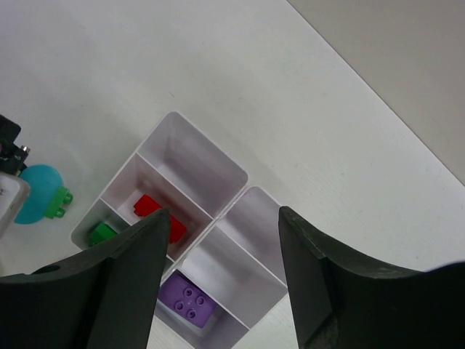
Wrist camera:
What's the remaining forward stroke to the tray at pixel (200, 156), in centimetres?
12.5 centimetres along the approach axis.
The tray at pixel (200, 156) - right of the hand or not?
no
